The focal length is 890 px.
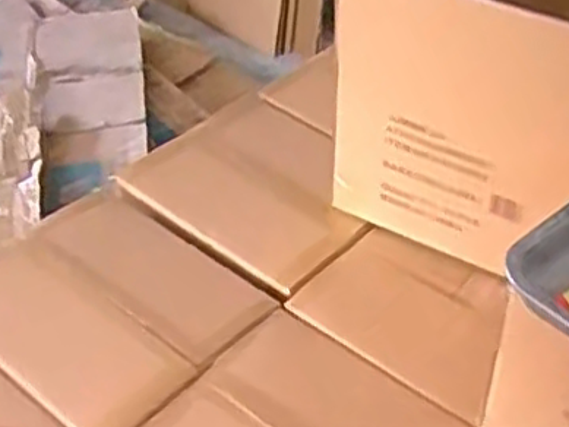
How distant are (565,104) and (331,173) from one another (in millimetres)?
360

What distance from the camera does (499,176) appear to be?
975 millimetres

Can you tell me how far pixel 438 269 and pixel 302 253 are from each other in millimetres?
170

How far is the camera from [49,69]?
6.957 ft

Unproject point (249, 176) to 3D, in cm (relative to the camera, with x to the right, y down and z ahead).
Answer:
(-4.6, -4.9, 117.1)

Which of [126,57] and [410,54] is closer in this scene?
[410,54]

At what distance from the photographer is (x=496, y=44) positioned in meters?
0.85

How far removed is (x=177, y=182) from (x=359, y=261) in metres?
0.26

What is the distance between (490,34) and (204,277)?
437 millimetres

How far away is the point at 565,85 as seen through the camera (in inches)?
33.49

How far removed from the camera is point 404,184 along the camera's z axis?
3.493ft

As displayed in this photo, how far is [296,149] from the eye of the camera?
1174 mm

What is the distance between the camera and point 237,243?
1.13 meters

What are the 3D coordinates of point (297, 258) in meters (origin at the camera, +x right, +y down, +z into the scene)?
(0.016, 0.055, 1.107)

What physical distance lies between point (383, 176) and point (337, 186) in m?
0.07

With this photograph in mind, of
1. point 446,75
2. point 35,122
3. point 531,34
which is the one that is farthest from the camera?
point 35,122

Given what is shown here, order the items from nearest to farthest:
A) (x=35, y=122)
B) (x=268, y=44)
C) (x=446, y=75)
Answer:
1. (x=446, y=75)
2. (x=35, y=122)
3. (x=268, y=44)

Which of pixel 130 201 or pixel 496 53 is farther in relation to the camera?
pixel 130 201

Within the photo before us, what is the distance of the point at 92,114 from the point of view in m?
2.01

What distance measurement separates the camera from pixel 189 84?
7.628 ft

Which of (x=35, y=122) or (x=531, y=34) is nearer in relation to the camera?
(x=531, y=34)

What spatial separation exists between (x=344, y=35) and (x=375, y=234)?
255 millimetres

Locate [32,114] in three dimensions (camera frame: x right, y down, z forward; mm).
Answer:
(-547, -216, 1969)
